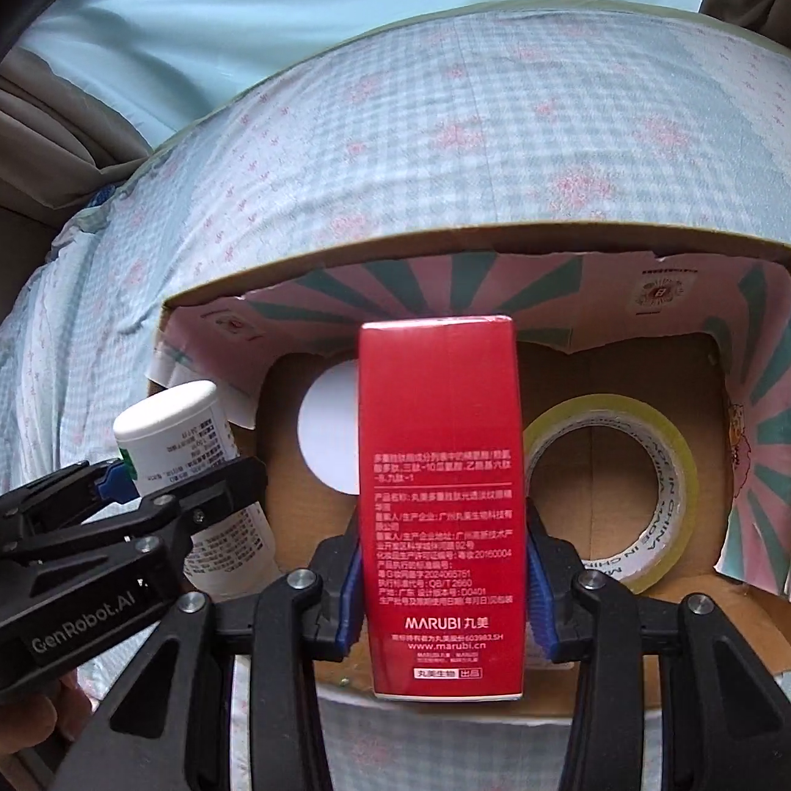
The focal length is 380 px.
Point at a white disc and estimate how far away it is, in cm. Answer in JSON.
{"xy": [327, 437], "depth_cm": 18.3}
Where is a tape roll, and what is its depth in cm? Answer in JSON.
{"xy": [675, 486], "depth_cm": 14.2}
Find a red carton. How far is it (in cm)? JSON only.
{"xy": [443, 486], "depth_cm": 8.9}
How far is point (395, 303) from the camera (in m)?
0.168
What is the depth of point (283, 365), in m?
0.237
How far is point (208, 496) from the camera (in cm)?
10.4
